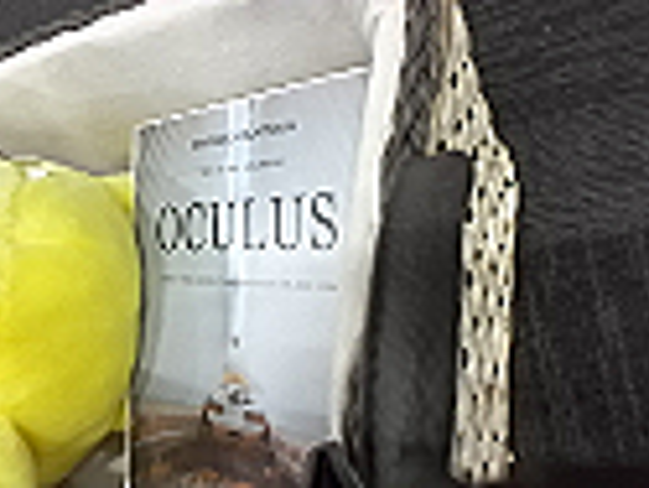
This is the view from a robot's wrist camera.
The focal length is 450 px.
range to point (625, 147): 10 in
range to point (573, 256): 10 in
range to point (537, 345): 10 in
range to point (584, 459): 10 in
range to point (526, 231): 11 in
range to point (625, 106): 10 in
